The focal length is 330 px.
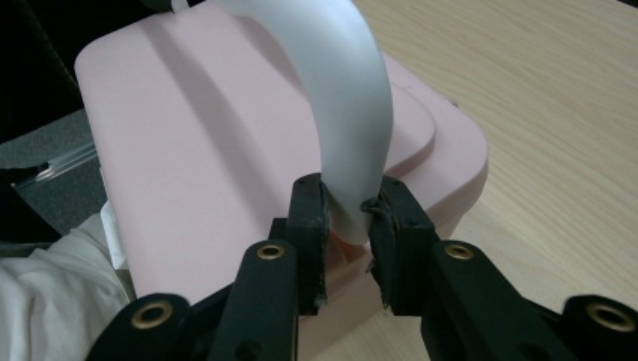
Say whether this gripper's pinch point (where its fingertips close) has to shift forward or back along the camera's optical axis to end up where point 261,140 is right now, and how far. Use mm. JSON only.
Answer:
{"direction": "forward", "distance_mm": 43}

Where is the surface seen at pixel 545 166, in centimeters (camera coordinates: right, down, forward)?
(20.2, -1.2, 28.9)

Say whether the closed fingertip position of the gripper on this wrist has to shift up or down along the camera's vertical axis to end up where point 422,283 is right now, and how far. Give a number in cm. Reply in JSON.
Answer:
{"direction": "down", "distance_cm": 1.8}

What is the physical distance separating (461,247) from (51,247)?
491 millimetres

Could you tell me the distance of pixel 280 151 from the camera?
14.7 cm

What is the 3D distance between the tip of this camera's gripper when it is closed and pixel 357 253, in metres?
0.019

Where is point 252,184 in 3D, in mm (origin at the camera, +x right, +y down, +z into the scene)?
(-27, 2, 133)

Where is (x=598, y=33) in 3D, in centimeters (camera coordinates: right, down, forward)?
(31.7, -16.6, 36.9)

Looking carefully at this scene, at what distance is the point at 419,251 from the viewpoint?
7.5cm

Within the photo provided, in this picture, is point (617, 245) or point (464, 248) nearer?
point (464, 248)

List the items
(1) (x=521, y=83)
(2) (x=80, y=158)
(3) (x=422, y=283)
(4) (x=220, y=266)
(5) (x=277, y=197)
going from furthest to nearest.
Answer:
(2) (x=80, y=158) > (1) (x=521, y=83) > (5) (x=277, y=197) > (4) (x=220, y=266) > (3) (x=422, y=283)

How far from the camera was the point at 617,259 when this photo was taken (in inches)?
9.47

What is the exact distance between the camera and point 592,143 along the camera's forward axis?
0.295 metres

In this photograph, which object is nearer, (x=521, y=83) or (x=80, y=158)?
(x=521, y=83)

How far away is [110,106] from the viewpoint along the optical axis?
0.573ft

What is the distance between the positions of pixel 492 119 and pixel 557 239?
0.129 meters

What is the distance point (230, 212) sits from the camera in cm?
12.2

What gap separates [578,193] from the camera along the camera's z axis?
0.891 feet

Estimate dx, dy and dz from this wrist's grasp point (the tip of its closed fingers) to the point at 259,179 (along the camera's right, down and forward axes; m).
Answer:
(-0.033, -0.007, 0.022)

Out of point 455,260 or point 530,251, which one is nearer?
point 455,260

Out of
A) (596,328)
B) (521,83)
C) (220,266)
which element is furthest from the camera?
(521,83)

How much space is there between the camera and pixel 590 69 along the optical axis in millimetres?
341

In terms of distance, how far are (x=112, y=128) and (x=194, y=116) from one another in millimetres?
43

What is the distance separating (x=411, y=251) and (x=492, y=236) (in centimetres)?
22.3

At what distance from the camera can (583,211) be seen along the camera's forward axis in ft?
0.863

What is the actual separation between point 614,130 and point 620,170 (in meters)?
0.046
